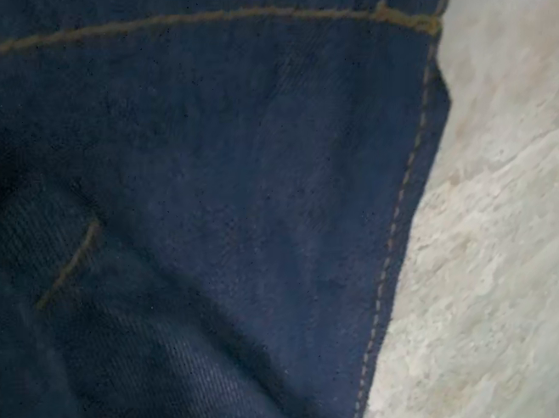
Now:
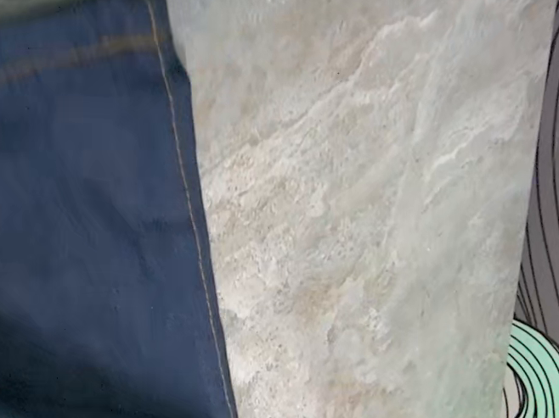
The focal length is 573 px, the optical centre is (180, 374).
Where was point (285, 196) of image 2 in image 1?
[462, 261]
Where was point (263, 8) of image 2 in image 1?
out of view
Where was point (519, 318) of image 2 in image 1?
out of view
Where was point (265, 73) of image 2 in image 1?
[495, 89]
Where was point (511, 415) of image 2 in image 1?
out of view
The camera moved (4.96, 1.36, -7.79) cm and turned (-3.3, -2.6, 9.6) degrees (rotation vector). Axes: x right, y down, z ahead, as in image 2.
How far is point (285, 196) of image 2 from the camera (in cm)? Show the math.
Same point in image 1: (462, 261)
Lens distortion: small, but non-square pixels can throw off triangulation
Depth ≈ 27.1 cm
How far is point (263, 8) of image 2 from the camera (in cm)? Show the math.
Same point in image 1: out of view, so can't triangulate
Depth ≈ 22.4 cm
